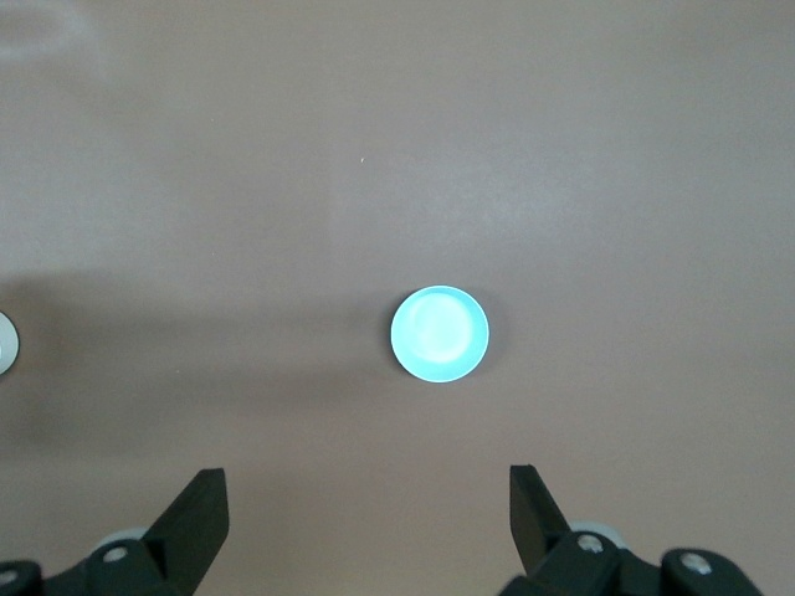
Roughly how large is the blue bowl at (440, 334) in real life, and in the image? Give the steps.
Real span ≈ 12.3 cm
Edges: (390, 334), (490, 334)
Span in pixels = 490 − 390 = 100 px
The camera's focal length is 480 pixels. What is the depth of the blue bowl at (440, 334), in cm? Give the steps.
Distance from the camera = focal length × real span / span in pixels = 480 × 12.3 / 100 = 59.0 cm
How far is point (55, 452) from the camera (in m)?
0.631
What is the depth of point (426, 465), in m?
0.634
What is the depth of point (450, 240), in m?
0.605
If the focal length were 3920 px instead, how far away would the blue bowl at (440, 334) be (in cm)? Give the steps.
Distance from the camera = focal length × real span / span in pixels = 3920 × 12.3 / 100 = 482.2 cm
